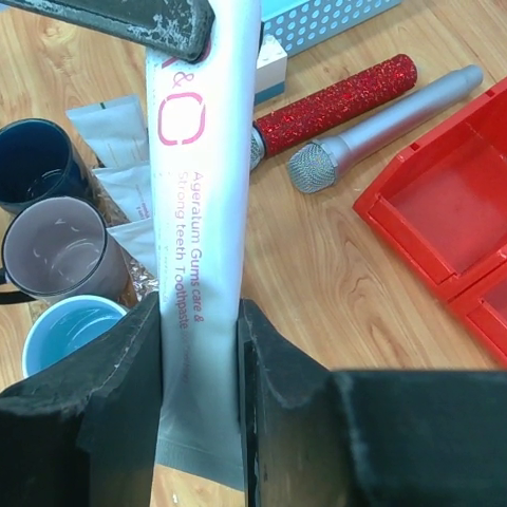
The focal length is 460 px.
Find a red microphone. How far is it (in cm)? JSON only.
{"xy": [377, 85], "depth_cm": 46.5}
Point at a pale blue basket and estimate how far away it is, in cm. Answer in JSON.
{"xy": [303, 23], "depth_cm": 47.9}
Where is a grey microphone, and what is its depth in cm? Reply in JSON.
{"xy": [324, 158], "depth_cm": 42.9}
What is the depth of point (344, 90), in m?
0.463
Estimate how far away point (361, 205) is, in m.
0.423
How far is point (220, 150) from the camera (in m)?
0.118
